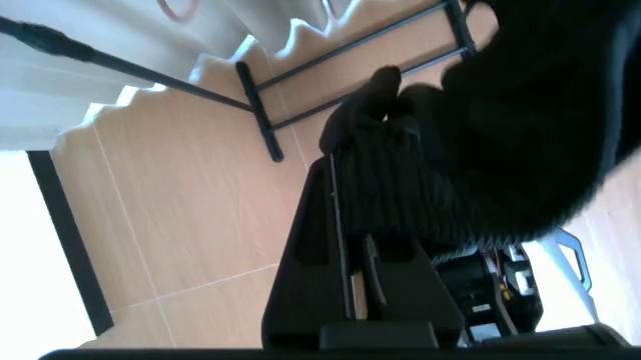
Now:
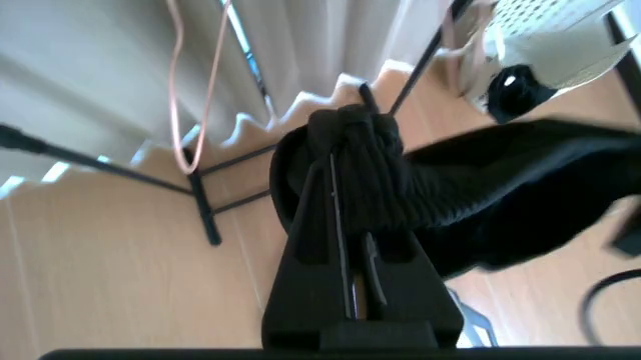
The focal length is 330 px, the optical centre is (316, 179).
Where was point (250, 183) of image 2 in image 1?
[309, 96]
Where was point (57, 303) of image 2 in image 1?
[147, 215]
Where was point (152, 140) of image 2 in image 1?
[207, 53]
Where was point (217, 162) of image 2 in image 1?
[274, 75]
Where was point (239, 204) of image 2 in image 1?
[299, 119]
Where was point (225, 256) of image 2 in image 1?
[288, 174]
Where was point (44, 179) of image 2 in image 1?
[118, 104]
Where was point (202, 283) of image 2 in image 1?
[269, 198]
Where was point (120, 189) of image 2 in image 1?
[184, 109]
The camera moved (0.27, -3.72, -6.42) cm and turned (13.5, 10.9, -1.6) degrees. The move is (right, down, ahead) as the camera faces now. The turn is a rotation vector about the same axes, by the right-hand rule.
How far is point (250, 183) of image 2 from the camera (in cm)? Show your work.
Match in image 1: (309, 96)
Lens distortion: small
With the camera's turn undone = (309, 96) rotated by (-13.5, -10.9, 1.6) degrees = (247, 174)
Parallax in y = 174 - 183 = -9 px, too small to triangulate
Depth by eye: about 129.6 cm
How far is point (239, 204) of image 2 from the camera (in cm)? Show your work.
Match in image 1: (299, 119)
Lens distortion: small
With the camera's turn undone = (299, 119) rotated by (-13.5, -10.9, 1.6) degrees = (236, 196)
Parallax in y = 196 - 204 = -8 px, too small to triangulate
Depth by eye: about 127.6 cm
